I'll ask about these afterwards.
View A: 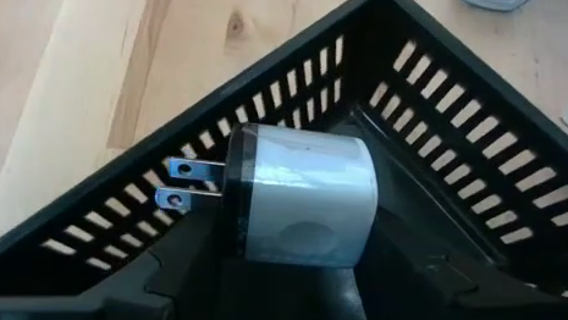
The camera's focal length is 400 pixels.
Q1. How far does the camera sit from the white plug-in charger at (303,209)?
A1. About 88 mm.

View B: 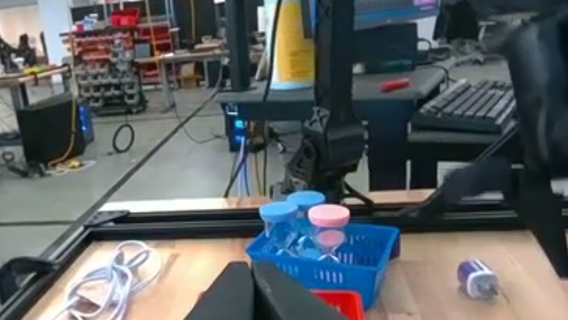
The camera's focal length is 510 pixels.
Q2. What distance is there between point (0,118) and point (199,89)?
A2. About 2192 mm.

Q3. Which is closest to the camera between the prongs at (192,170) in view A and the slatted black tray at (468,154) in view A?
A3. The prongs.

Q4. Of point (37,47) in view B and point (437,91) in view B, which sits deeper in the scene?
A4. Point (37,47) in view B.

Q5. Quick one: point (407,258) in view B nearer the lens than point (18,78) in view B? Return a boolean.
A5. True

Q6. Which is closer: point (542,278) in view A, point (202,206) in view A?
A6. Point (202,206) in view A.

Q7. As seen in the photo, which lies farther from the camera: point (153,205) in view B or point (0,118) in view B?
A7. Point (0,118) in view B.

